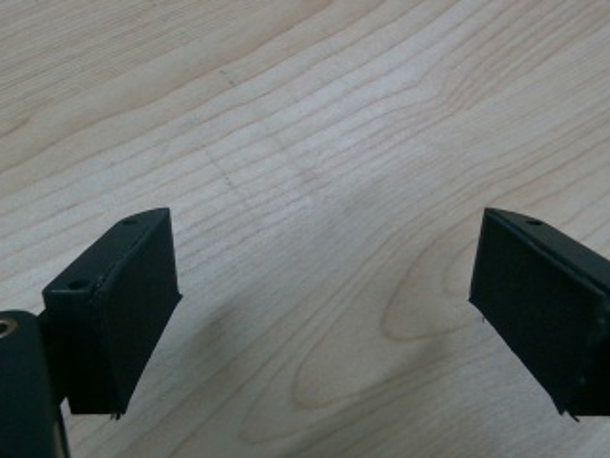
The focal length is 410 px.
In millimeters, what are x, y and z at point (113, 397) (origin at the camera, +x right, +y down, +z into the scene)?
(-33, 29, 70)

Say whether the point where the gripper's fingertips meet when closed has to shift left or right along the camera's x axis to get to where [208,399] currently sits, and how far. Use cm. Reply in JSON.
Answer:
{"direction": "left", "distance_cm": 3.1}

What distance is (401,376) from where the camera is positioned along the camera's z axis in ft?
0.349

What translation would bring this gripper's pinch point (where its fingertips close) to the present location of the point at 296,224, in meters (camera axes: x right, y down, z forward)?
(-0.009, -0.008, 0.012)

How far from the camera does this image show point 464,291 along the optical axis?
4.58 inches

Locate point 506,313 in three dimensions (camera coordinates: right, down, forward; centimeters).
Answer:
(4.3, 1.8, 8.9)

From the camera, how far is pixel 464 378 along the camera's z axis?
0.106 m

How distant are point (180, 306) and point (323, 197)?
2.09 inches

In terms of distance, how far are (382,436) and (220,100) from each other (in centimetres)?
11.6

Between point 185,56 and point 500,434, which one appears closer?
point 500,434

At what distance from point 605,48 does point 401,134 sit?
90 millimetres

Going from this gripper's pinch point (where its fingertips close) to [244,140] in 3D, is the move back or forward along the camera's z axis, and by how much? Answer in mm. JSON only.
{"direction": "forward", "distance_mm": 25}

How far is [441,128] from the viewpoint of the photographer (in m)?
0.141

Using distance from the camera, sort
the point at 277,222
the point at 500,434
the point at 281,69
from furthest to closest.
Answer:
1. the point at 281,69
2. the point at 277,222
3. the point at 500,434

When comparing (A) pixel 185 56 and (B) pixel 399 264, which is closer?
(B) pixel 399 264

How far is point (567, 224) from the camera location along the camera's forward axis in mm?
125

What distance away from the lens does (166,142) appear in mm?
137

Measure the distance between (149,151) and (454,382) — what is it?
11.4 centimetres

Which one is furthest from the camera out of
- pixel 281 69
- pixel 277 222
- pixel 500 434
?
pixel 281 69

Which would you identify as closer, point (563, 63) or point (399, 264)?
point (399, 264)

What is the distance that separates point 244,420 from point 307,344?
0.080 ft

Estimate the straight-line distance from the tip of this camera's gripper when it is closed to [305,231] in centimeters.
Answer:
1.4

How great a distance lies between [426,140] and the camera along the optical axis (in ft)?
0.454

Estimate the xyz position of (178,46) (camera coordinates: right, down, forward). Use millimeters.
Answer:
(-49, -70, 157)

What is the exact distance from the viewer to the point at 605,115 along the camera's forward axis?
14.4 centimetres

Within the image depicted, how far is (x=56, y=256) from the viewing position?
0.390ft

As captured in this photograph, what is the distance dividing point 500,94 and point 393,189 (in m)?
0.057
